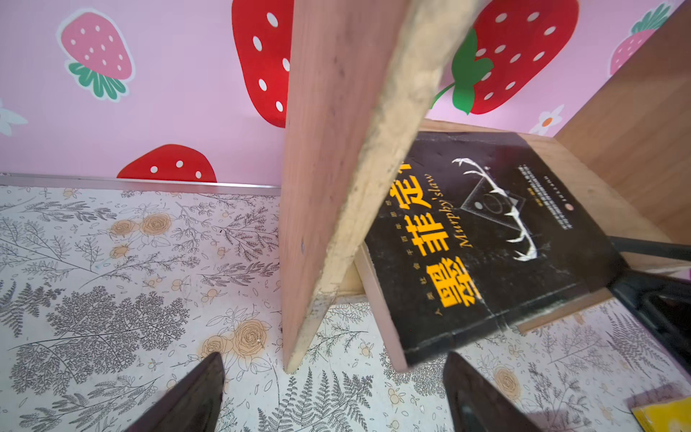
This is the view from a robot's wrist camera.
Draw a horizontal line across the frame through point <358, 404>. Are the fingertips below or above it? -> In the frame, the fingertips are above point <358, 404>.
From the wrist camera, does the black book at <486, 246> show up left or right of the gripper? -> right
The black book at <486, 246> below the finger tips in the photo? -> No.
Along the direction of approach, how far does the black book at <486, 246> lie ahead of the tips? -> The black book at <486, 246>: 7.3 cm.
